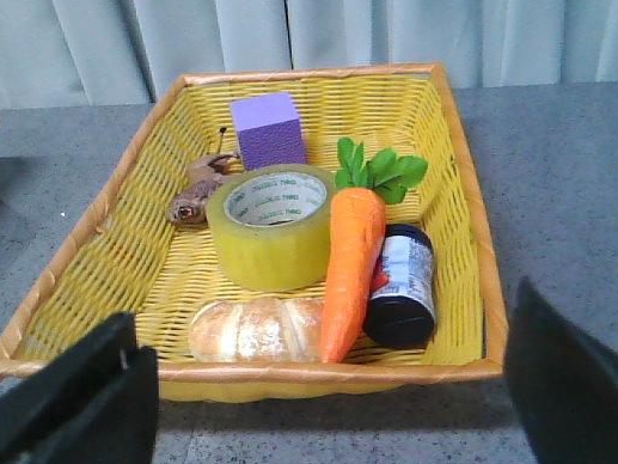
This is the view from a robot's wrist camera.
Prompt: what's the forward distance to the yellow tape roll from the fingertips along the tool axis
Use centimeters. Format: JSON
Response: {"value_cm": 28.8}

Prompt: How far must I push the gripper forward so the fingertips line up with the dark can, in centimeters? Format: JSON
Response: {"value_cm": 21.8}

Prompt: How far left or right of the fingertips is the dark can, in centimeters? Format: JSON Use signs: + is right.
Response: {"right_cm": 5.0}

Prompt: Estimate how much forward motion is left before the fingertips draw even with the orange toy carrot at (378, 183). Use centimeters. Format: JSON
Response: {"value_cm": 32.2}

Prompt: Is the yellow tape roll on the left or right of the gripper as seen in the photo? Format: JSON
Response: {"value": "left"}

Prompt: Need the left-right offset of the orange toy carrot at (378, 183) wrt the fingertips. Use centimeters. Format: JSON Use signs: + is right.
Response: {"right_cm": 4.3}

